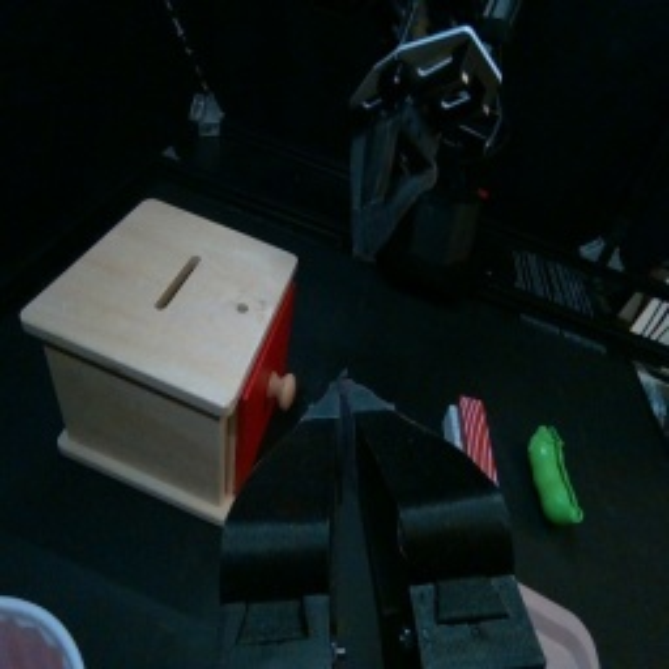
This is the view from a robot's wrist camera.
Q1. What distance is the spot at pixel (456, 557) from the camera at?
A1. Its depth is about 2.8 in.

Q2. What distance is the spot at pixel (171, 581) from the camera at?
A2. Its depth is about 11.0 in.

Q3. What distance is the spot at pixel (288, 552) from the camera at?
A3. Its depth is about 2.8 in.

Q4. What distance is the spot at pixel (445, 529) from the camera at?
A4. Its depth is about 2.8 in.

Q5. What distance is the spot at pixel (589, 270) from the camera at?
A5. Its depth is about 26.7 in.

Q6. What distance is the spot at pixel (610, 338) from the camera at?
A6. Its depth is about 22.7 in.

